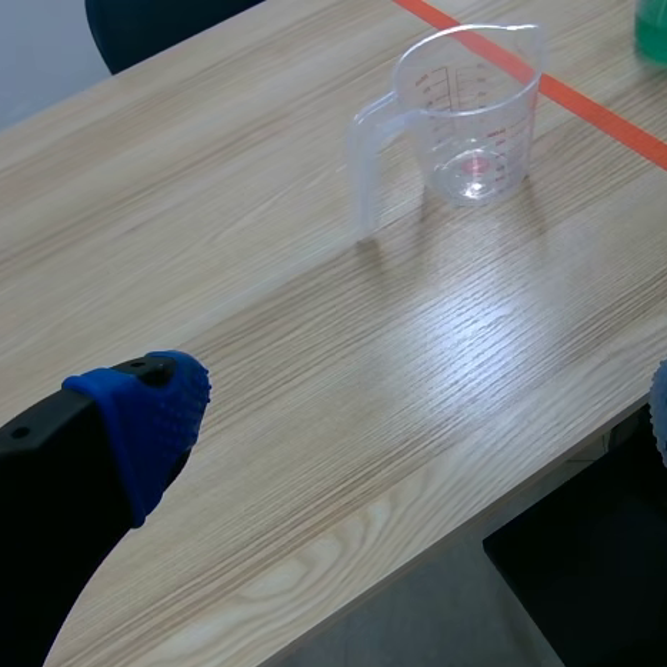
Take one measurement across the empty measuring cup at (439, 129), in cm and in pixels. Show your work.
Real size ≈ 11.4 cm
Edges: (348, 139), (533, 120)
Size in pixels = √((533 − 348)² + (139 − 120)²) = 186 px
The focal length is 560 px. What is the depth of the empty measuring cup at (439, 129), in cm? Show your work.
Depth = focal length × real size / size in pixels = 560 × 11.4 / 186 = 34.3 cm
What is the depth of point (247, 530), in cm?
29.7
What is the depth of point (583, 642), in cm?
44.3
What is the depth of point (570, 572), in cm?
47.0
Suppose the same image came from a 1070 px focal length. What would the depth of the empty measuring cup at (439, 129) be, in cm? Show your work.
Depth = focal length × real size / size in pixels = 1070 × 11.4 / 186 = 65.6 cm
